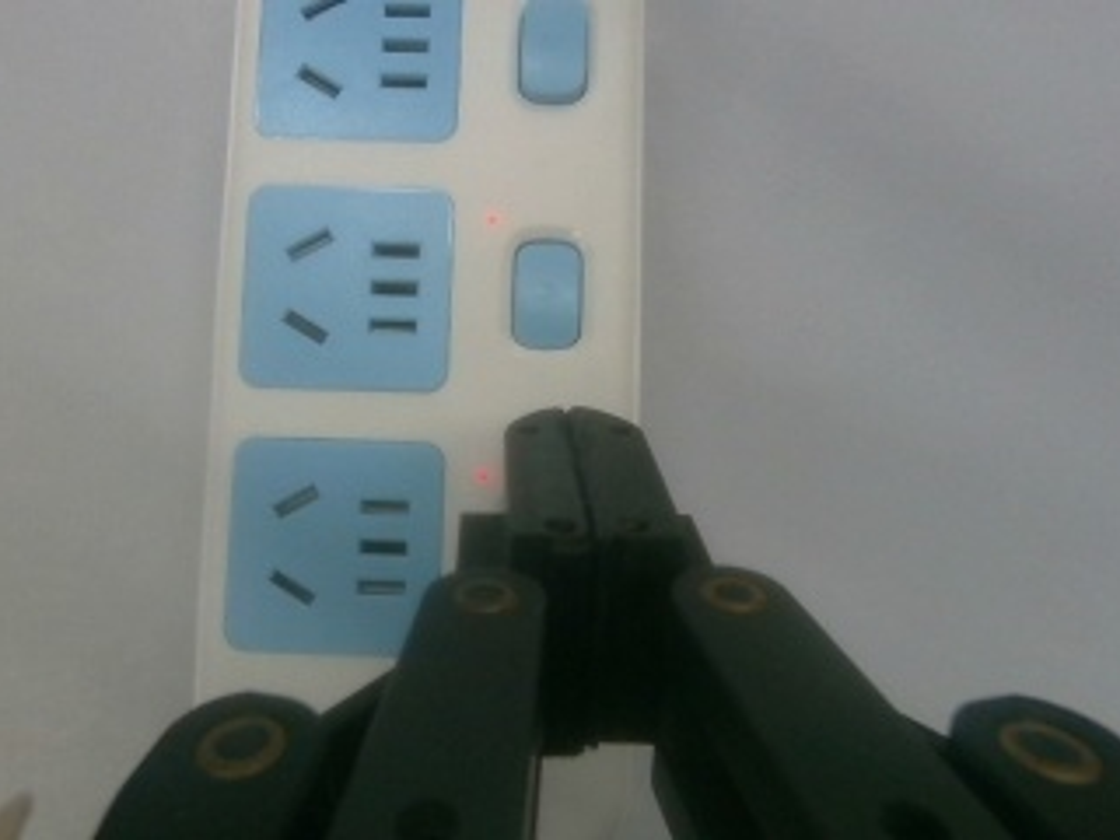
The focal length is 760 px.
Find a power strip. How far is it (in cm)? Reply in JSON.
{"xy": [432, 271], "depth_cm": 12.5}
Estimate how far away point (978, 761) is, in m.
0.055
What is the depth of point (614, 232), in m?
0.126
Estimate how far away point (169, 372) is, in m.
0.153
